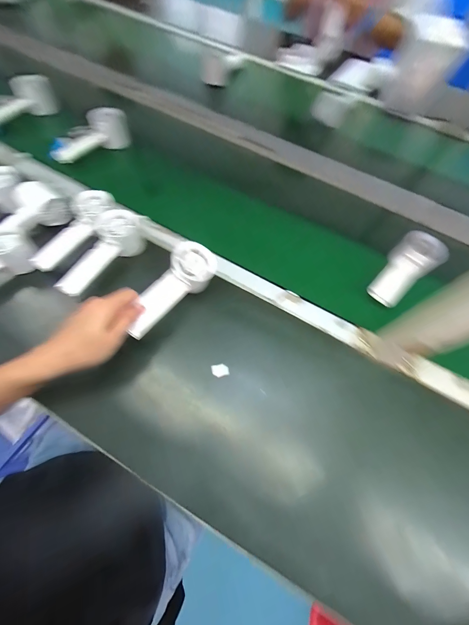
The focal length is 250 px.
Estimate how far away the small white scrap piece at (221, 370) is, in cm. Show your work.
Opposite edges: (211, 370), (229, 370)
Physical size ≈ 2.7 cm
Size in pixels = 229 - 211 = 18 px
Depth = focal length · physical size / size in pixels = 250 · 2.7 / 18 = 37.5 cm
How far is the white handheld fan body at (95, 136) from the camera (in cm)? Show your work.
Opposite edges: (49, 153), (129, 131)
Physical size ≈ 18.0 cm
Size in pixels = √((129 - 49)² + (153 - 131)²) = 83 px
Depth = focal length · physical size / size in pixels = 250 · 18.0 / 83 = 54.2 cm
